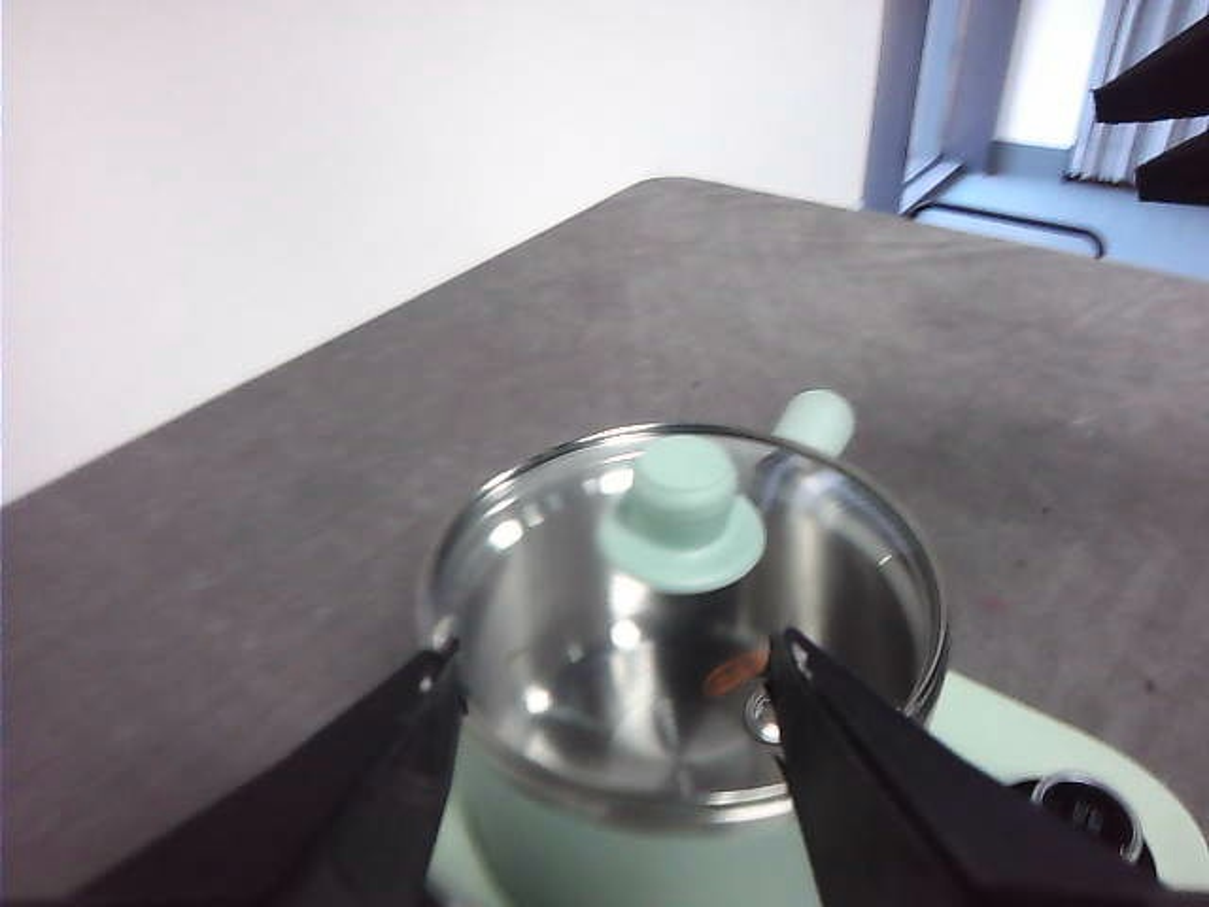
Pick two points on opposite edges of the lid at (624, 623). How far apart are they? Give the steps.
Physical size ≈ 15.4 cm
Opposite edges: (425, 623), (945, 623)
Size in the image = 945 - 425 = 520 px
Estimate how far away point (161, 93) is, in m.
0.537
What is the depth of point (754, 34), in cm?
104.9
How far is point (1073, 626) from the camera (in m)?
0.430
